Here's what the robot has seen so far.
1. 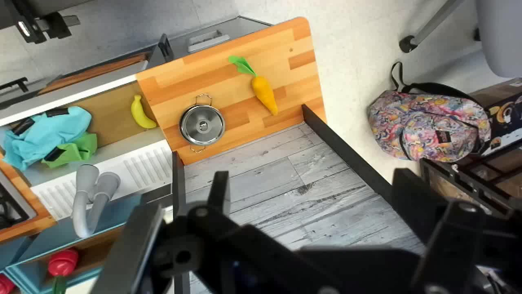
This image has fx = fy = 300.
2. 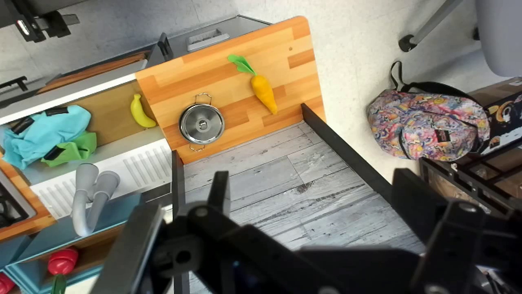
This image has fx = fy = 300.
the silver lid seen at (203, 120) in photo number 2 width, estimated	99 millimeters
